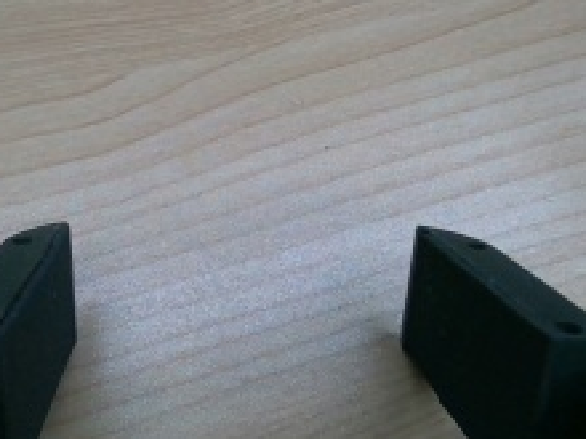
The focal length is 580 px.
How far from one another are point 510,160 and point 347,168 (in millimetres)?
38

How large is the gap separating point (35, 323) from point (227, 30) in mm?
105

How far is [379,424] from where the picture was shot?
0.107m

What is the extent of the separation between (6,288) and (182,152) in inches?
2.70

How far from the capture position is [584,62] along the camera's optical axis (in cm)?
16.6

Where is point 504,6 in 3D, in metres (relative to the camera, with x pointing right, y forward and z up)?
(0.057, 0.173, 0.059)

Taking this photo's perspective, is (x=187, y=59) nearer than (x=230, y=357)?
No

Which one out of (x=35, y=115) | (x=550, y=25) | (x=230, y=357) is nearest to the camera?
(x=230, y=357)

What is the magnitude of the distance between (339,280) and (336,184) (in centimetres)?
2.3

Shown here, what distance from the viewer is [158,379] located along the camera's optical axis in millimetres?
104

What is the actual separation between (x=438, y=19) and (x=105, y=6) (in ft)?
0.294

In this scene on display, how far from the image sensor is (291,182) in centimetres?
13.1

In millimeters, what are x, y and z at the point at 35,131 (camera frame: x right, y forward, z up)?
(-59, 127, 21)

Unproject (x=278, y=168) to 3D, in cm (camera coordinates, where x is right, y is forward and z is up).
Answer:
(-0.4, 13.3, 1.1)

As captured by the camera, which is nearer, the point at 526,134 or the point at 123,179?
the point at 123,179

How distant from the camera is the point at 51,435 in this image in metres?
0.095

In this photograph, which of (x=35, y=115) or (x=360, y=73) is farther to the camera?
(x=360, y=73)

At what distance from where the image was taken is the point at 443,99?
0.151 metres

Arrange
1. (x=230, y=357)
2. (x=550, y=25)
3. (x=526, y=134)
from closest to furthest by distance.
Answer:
(x=230, y=357) → (x=526, y=134) → (x=550, y=25)

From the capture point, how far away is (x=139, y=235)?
11.8 cm

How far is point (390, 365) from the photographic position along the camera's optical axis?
0.114m

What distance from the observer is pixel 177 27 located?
0.150 m

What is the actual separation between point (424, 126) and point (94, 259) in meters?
0.084
